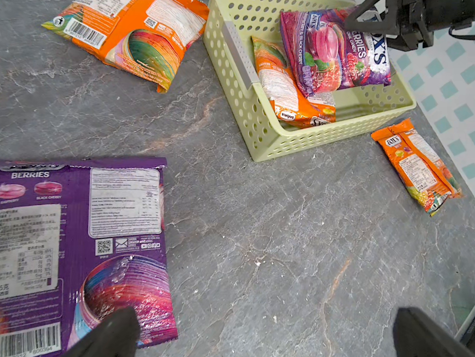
Question: Panning which way, right or left, would be sensible if you want the purple bag @ x=336, y=59 centred in the shot?
Answer: right

Question: If the left and right halves of the photo were swapped, would the orange bag @ x=135, y=19 end up in the right half?
Answer: yes

Question: In standard image coordinates, is the x value of the purple bag @ x=336, y=59 less than half the image width?
Answer: no

